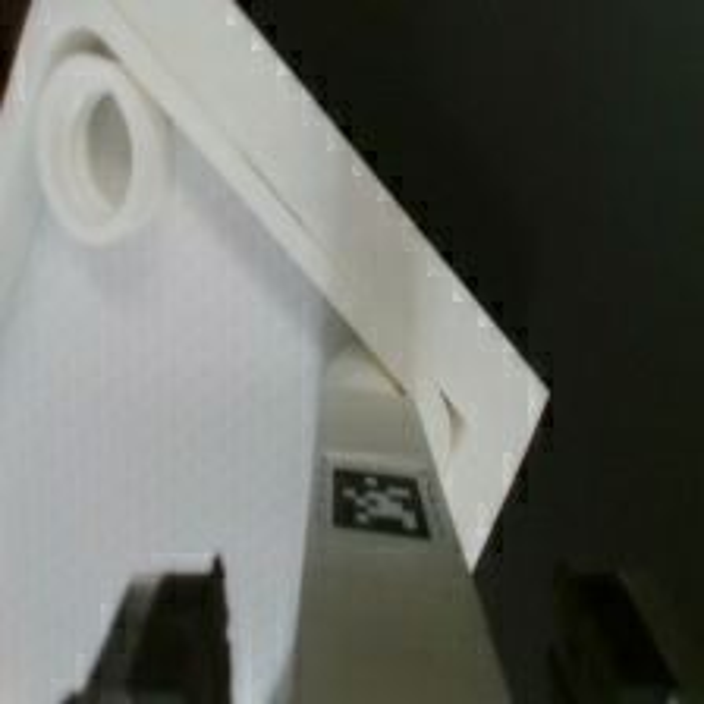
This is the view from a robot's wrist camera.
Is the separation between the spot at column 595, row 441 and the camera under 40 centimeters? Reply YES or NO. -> YES
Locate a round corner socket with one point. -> column 95, row 152
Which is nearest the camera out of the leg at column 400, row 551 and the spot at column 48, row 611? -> the leg at column 400, row 551
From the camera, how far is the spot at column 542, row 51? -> ~17.9 centimeters
